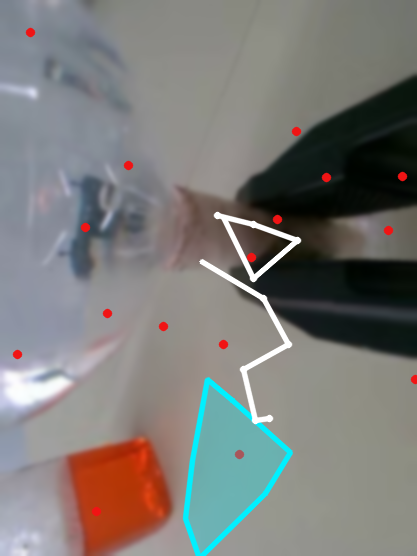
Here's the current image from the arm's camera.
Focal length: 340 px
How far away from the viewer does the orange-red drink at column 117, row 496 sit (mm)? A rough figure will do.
203 mm
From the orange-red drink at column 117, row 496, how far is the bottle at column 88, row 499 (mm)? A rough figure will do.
17 mm
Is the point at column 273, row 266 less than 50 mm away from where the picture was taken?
nope
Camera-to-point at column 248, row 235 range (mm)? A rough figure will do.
72 mm
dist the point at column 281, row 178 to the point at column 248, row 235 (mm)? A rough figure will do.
13 mm
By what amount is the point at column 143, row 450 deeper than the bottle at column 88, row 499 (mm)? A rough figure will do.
34 mm
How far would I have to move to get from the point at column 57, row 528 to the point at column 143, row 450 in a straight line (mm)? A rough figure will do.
63 mm
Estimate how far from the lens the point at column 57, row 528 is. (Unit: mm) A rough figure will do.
182 mm
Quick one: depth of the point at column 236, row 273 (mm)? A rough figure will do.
79 mm
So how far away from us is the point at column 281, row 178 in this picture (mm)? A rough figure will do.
68 mm
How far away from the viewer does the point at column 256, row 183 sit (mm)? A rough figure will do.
74 mm
